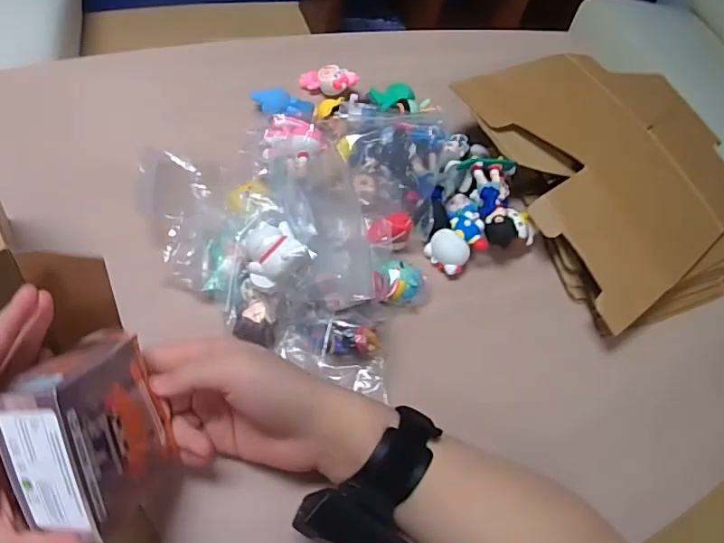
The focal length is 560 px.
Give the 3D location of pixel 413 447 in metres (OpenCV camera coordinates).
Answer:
(0.035, 0.108, 0.330)

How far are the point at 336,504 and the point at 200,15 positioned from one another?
6.152 ft

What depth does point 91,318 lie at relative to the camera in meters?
0.314

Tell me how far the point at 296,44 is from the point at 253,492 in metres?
0.582

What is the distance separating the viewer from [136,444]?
27.0cm

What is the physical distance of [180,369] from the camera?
0.315 metres

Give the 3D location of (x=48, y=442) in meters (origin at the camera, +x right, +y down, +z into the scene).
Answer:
(-0.131, 0.080, 0.207)

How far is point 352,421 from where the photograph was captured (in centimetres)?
32.3

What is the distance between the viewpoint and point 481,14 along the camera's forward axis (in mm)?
1800

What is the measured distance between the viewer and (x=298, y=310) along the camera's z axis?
0.418m

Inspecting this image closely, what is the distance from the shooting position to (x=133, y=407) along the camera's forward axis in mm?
276

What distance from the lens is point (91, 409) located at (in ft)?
0.768

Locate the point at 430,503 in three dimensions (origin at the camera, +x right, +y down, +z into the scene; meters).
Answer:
(0.047, 0.142, 0.320)

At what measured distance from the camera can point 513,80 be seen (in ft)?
1.882
